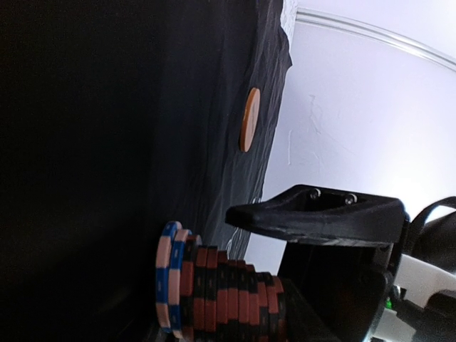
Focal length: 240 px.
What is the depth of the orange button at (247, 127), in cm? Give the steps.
Real span ≈ 4.5 cm
Edge pixels: (243, 151), (256, 88)
Apparent span = √((256 − 243)² + (151 − 88)²) = 64 px
Distance = focal length × real span ÷ apparent span = 240 × 4.5 ÷ 64 = 16.9 cm
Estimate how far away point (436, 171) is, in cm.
50.1
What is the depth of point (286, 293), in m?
0.066
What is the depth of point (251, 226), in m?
0.070
